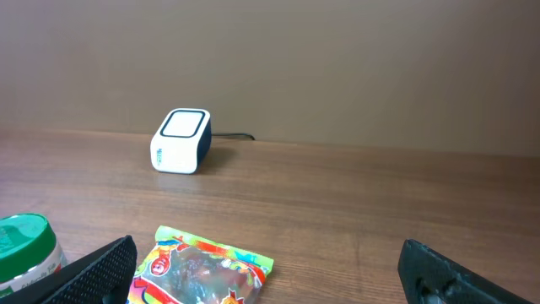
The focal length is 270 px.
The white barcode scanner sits 16.9 inches from the gripper's fingertips.
